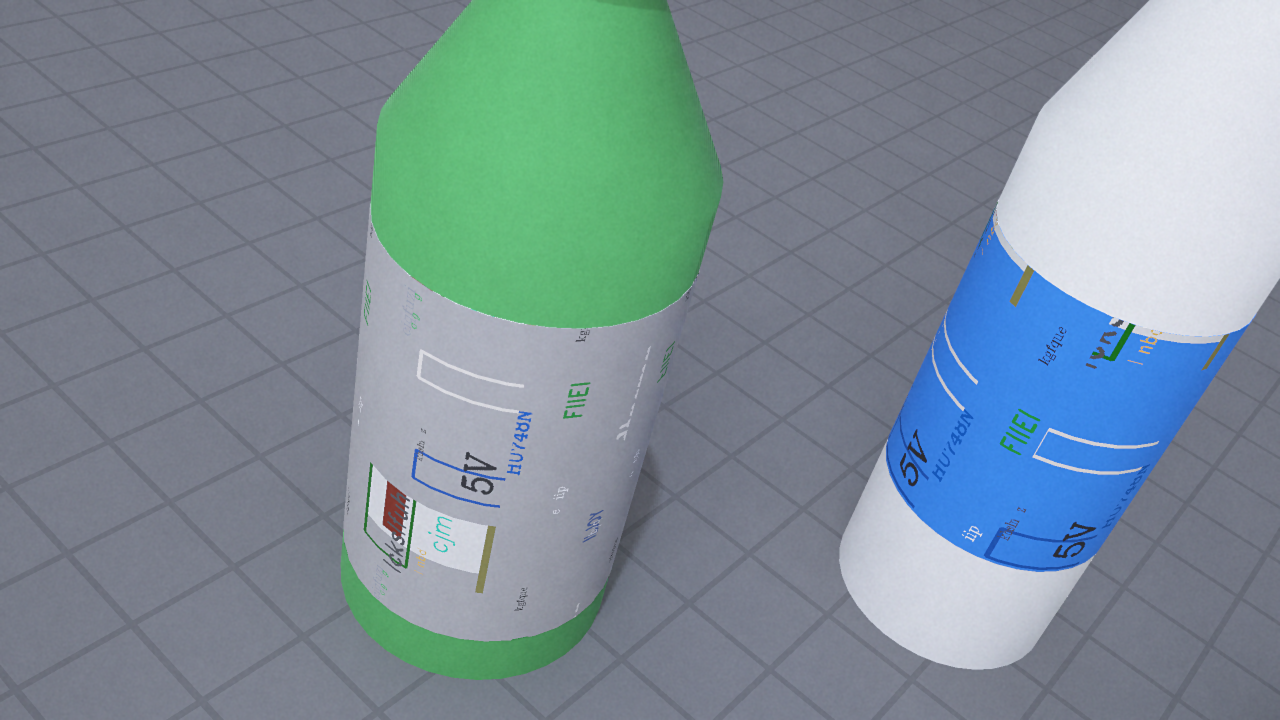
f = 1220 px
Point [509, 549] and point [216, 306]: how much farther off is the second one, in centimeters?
11.1

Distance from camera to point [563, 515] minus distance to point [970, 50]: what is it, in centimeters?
-39.7

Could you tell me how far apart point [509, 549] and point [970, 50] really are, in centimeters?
49.0

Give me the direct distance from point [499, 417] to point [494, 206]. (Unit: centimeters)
4.6

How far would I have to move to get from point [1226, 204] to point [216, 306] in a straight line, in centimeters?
27.7

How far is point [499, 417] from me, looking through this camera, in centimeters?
23.5

